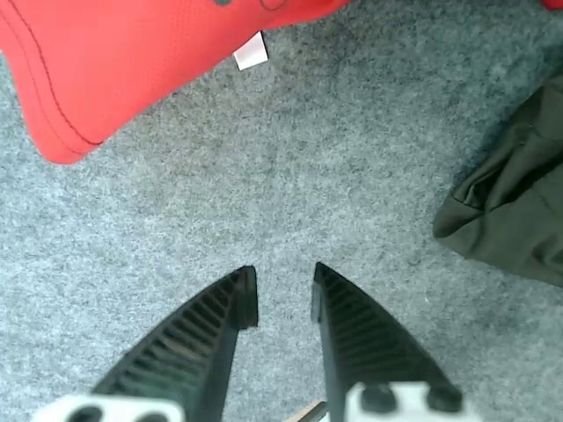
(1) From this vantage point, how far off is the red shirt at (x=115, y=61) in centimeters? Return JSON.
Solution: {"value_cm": 13.2}
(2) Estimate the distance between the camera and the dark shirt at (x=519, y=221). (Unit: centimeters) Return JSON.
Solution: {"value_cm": 19.0}
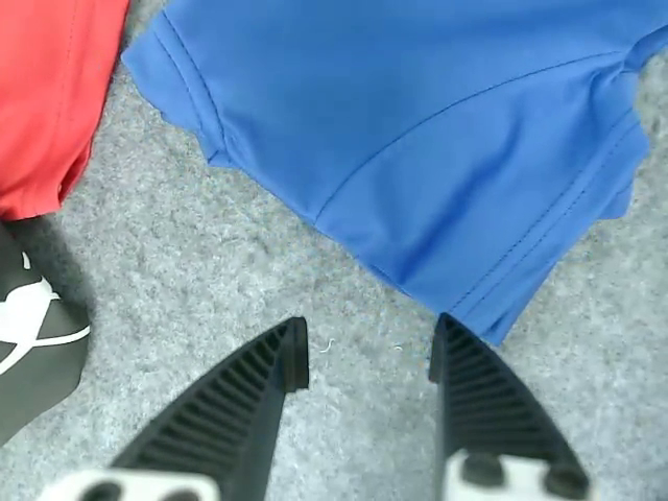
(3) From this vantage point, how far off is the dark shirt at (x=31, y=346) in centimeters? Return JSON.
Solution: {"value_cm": 20.0}
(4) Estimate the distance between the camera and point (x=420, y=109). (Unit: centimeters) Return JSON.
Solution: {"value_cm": 19.6}
